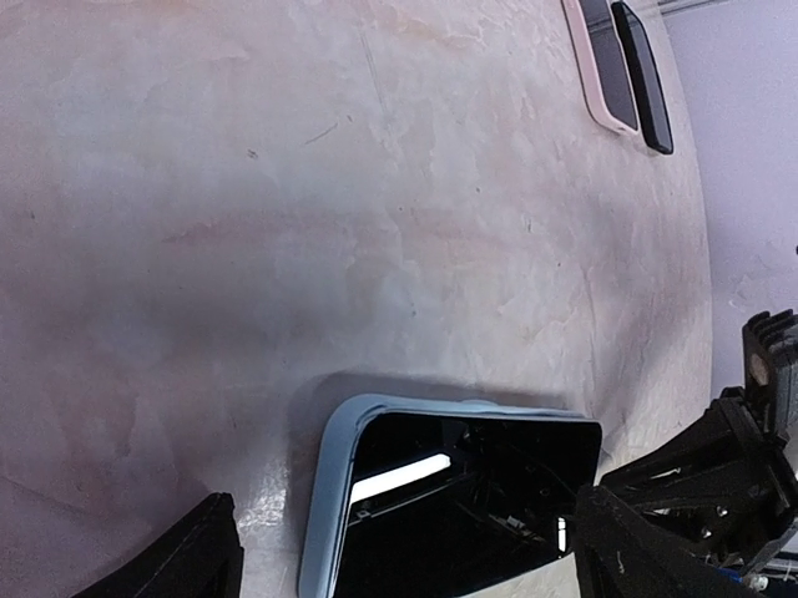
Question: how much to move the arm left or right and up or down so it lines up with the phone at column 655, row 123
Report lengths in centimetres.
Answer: 22.7 cm to the right / 8.5 cm up

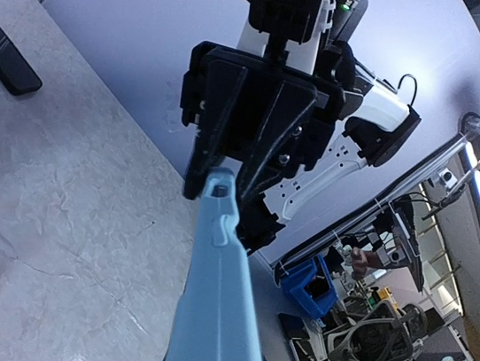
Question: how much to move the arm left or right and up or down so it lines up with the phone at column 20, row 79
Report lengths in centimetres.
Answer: 27.2 cm to the left / 5.8 cm up

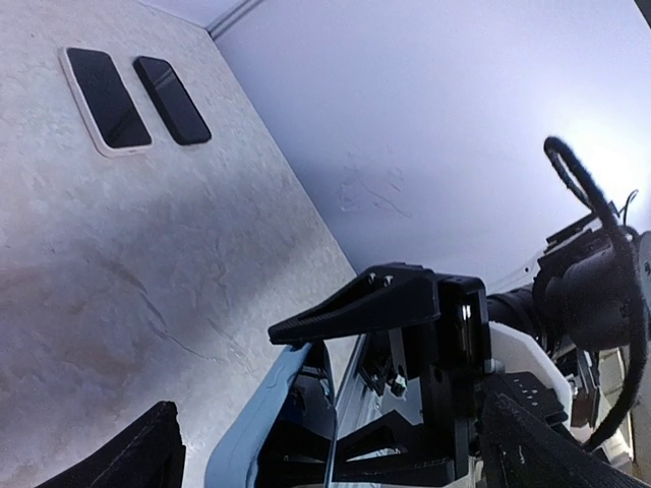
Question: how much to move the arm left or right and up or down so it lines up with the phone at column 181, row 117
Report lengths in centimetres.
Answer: 18.8 cm to the left / 5.0 cm up

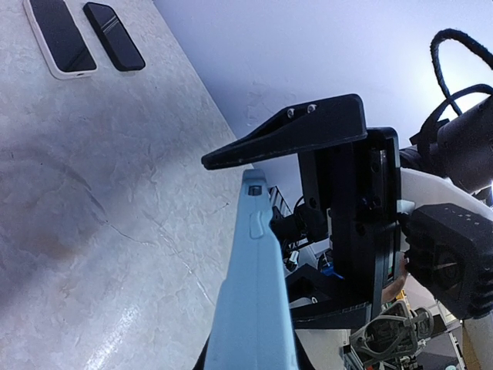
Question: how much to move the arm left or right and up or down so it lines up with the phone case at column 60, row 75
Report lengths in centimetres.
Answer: 21.4 cm to the left / 9.4 cm up

